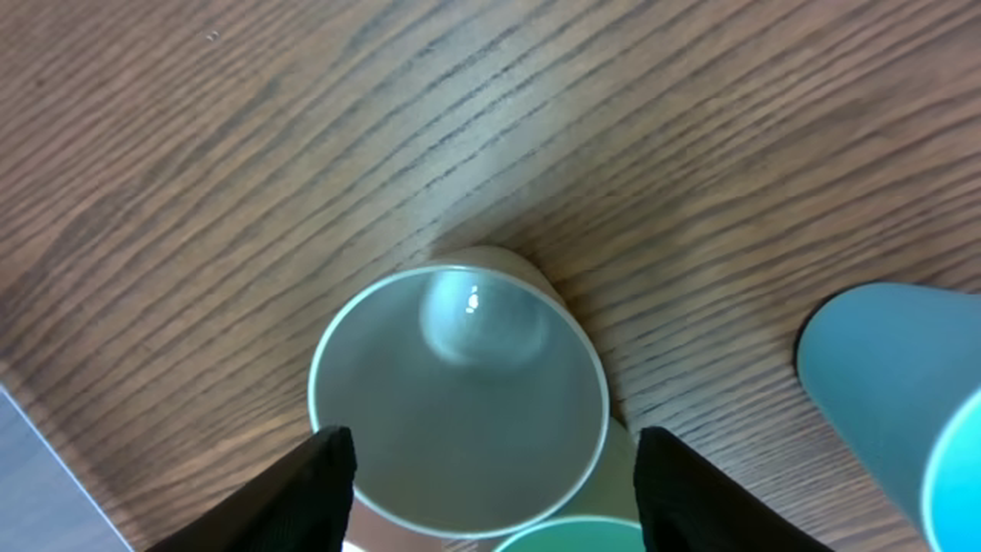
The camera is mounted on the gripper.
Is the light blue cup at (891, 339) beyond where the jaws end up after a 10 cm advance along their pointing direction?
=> No
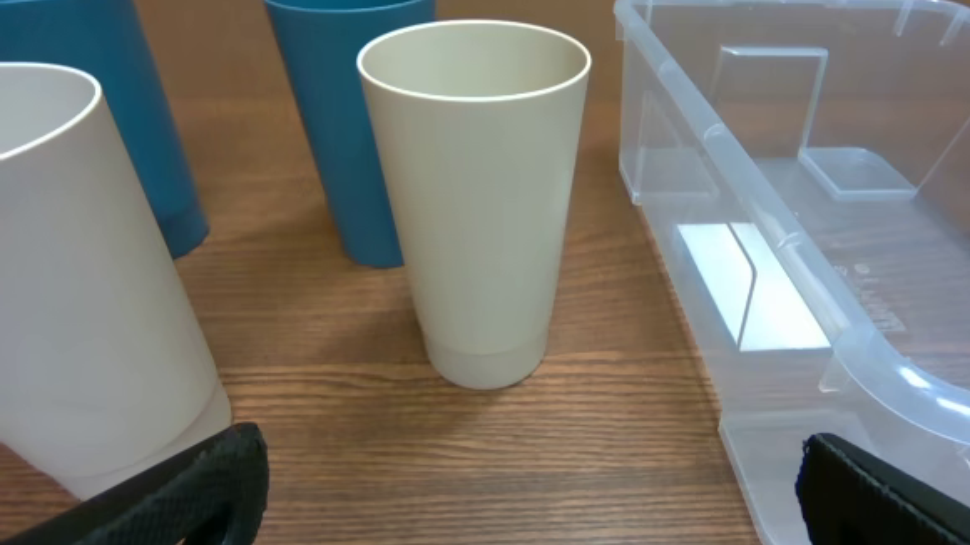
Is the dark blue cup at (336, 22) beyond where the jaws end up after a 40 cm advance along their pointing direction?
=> No
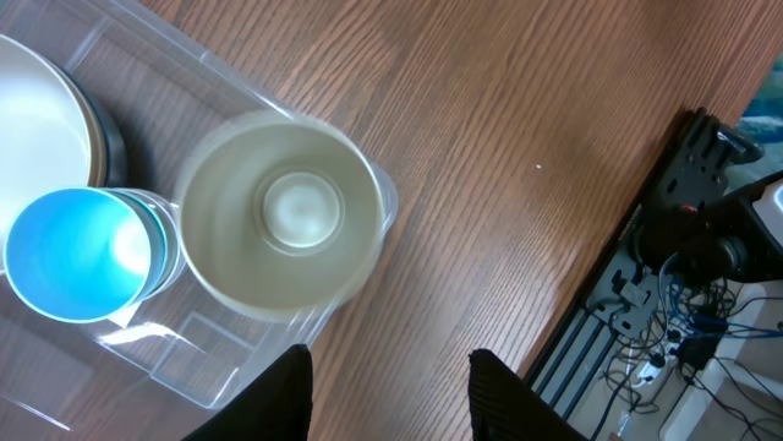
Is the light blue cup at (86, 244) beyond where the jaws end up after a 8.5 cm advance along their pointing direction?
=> Yes
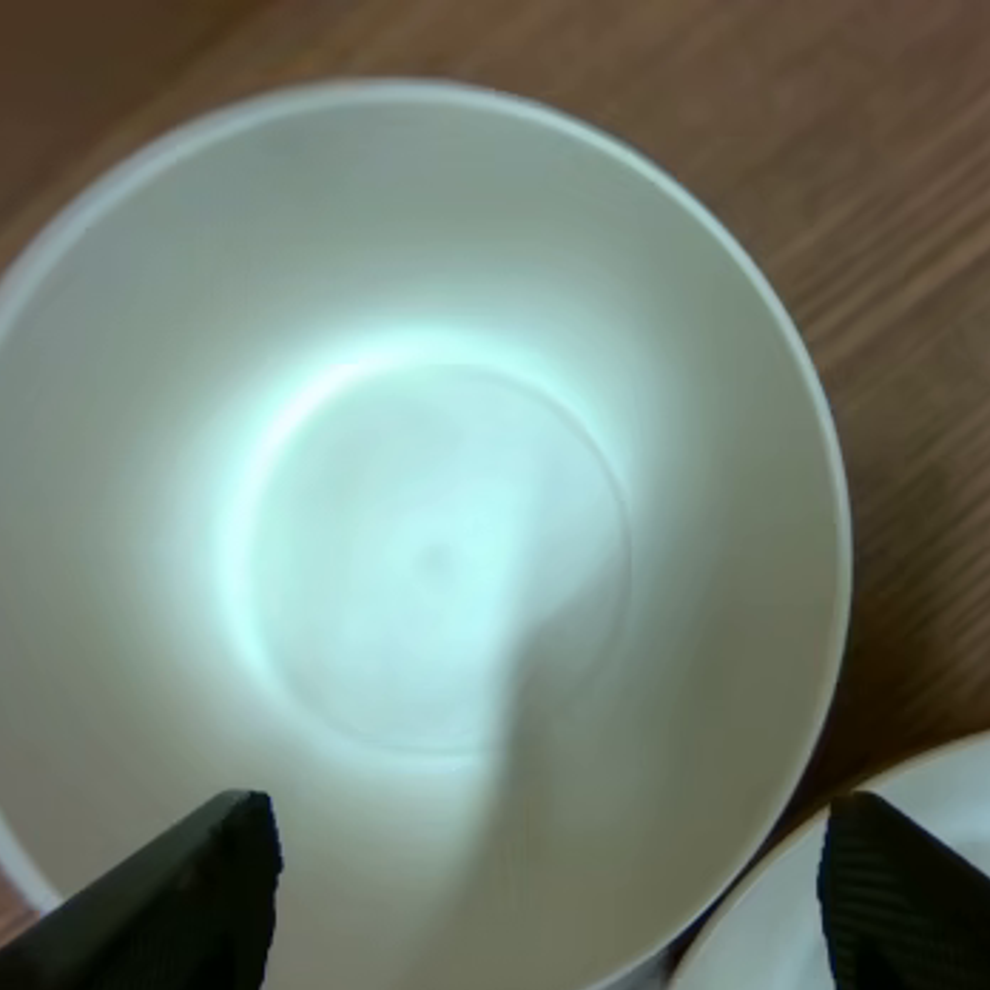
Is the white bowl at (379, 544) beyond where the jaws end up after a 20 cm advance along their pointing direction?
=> No
